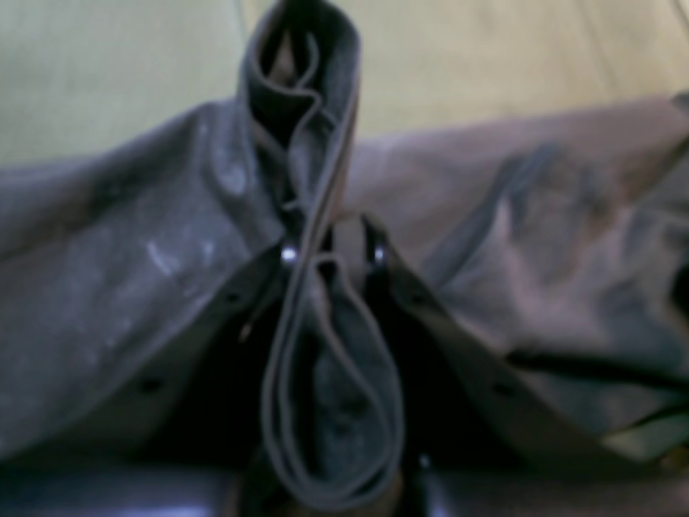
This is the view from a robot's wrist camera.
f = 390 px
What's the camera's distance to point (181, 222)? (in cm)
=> 14.1cm
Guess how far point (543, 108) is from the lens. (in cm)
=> 24.8cm
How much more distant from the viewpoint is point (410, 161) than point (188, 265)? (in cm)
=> 3.6cm
